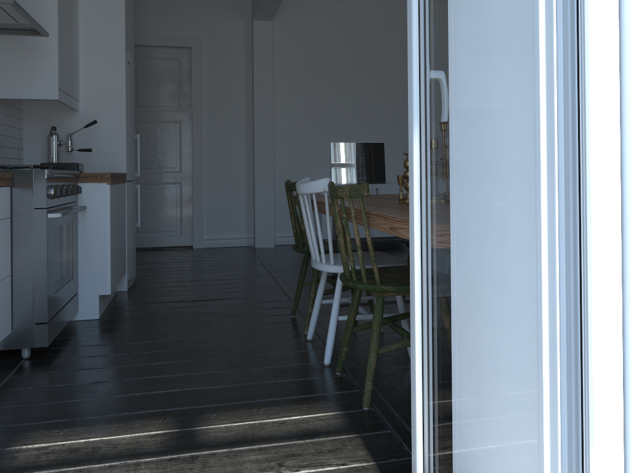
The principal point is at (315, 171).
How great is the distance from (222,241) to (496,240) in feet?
32.9

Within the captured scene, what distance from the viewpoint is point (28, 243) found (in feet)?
8.29

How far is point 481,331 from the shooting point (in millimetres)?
13576

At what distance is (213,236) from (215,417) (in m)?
4.55

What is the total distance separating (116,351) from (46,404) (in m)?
0.61

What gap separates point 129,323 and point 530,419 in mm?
13024

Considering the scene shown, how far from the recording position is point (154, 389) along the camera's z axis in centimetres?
217

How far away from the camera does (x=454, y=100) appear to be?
14.0 meters

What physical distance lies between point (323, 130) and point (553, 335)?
595 cm

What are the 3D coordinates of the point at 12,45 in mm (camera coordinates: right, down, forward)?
(-1835, -762, 3281)

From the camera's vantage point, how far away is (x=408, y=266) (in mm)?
2402

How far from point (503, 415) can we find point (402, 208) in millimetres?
12929

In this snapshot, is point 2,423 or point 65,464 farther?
point 2,423

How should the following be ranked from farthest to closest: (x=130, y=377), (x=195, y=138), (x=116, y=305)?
(x=195, y=138) → (x=116, y=305) → (x=130, y=377)

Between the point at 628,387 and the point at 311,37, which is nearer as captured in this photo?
the point at 628,387

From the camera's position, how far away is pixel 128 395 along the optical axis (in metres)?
2.12

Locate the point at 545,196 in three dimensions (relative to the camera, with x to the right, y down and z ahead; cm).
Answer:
(35, 4, 82)

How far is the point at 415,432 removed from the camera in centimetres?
130

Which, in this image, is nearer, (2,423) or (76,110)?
(2,423)

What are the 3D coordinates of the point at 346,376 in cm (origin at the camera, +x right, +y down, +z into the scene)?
(13, 87, 230)

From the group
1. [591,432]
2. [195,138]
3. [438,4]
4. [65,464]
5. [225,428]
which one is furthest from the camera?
[438,4]

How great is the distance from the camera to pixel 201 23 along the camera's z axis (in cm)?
638

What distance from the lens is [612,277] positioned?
2.42 feet
